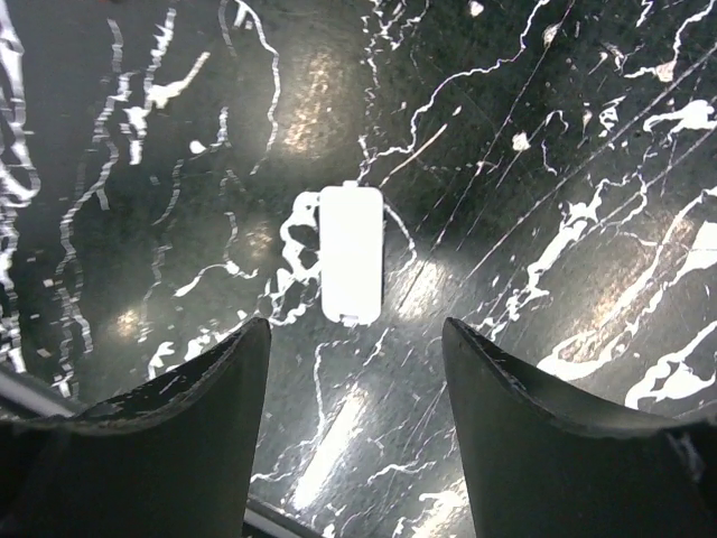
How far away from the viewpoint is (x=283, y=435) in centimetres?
25.0

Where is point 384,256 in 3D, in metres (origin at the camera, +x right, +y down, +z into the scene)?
(0.010, -0.008, 0.193)

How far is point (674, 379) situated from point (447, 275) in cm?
10.6

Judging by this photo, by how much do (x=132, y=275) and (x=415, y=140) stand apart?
16.3cm

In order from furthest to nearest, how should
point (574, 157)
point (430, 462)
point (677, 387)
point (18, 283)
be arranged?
1. point (18, 283)
2. point (430, 462)
3. point (677, 387)
4. point (574, 157)

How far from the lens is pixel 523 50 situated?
0.15 metres

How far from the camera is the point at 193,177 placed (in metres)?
0.20

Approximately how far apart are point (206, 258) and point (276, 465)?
0.438 ft

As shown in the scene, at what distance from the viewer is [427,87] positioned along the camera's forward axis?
0.16m

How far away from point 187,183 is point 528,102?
0.489 ft

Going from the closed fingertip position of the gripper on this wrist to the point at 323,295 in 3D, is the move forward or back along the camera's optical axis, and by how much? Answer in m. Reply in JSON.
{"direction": "forward", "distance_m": 0.054}

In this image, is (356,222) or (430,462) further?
(430,462)

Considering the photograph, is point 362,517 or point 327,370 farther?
point 362,517

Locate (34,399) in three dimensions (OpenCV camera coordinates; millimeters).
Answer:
(-224, 86, 296)

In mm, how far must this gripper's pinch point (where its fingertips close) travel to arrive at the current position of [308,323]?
72

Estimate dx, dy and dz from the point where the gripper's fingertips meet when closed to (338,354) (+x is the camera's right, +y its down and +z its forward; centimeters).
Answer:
(-1.0, 2.1, 7.0)

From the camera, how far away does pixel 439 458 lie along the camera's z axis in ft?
0.76

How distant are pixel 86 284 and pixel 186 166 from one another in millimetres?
100

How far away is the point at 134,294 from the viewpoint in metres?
0.24

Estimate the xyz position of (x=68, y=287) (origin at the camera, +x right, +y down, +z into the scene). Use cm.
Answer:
(-16.6, 0.8, 24.5)

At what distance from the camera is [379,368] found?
0.22 meters

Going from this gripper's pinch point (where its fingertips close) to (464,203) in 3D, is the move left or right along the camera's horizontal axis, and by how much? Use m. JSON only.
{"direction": "right", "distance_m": 0.043}

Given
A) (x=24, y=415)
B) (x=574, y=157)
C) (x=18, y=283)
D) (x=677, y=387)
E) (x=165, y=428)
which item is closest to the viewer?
(x=165, y=428)

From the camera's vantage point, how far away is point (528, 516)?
7.6 centimetres

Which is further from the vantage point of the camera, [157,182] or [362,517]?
[362,517]

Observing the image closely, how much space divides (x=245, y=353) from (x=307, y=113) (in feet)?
0.35

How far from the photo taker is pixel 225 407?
98 millimetres
